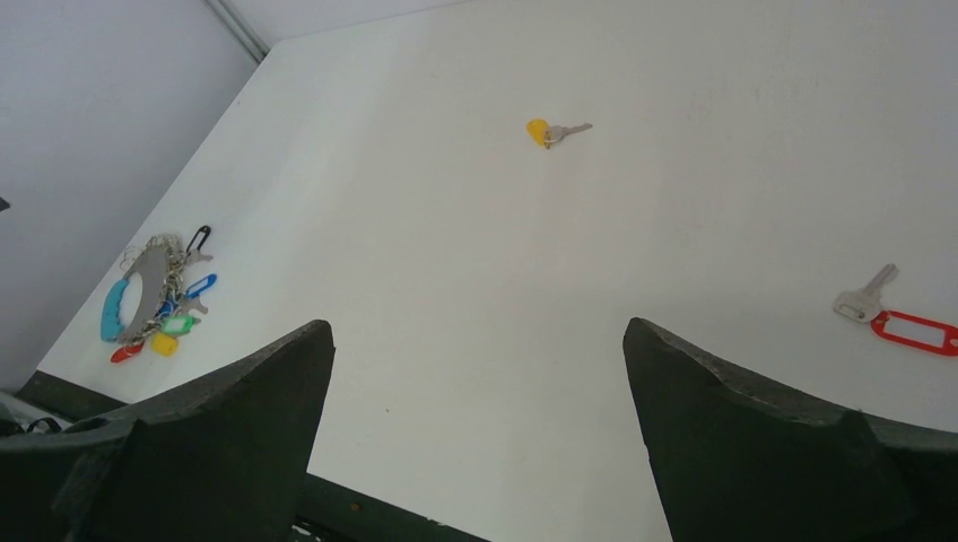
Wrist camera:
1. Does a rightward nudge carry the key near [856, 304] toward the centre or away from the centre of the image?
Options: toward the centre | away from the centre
away from the centre
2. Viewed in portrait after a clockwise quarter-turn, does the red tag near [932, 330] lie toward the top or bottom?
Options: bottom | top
bottom
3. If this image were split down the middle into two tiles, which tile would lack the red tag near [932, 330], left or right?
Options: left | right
left
